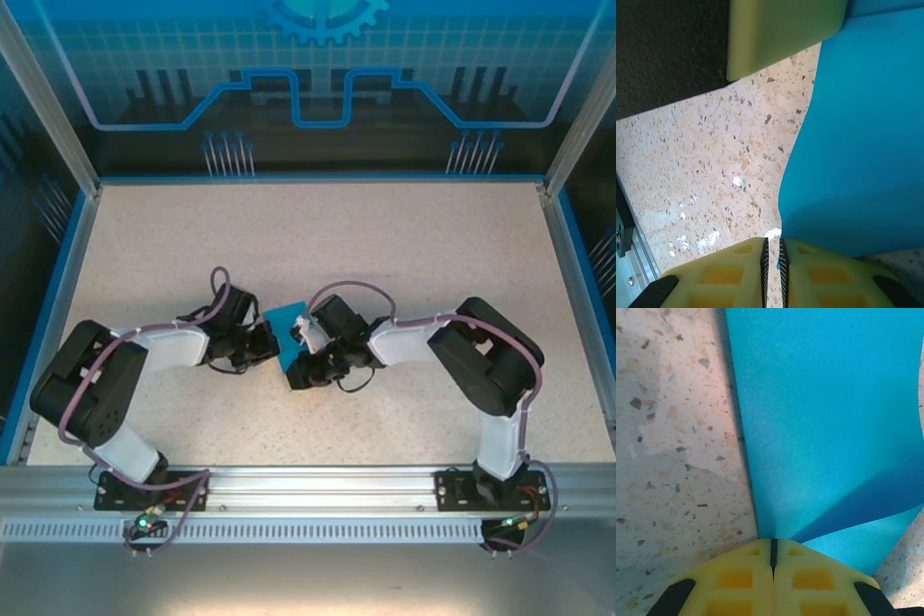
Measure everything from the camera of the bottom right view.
Tell me whether the paper near (823, 402) is above or below the gripper axis in the wrist view, and how far. No need to be exact. Don't use digits. -> up by fifty millimetres
Identify whether the paper near (823, 402) is left or right of the gripper in the image. -> right
how far forward must the claw go to be level with the paper near (823, 402)
No need to be exact. Don't use digits. -> twenty-three millimetres
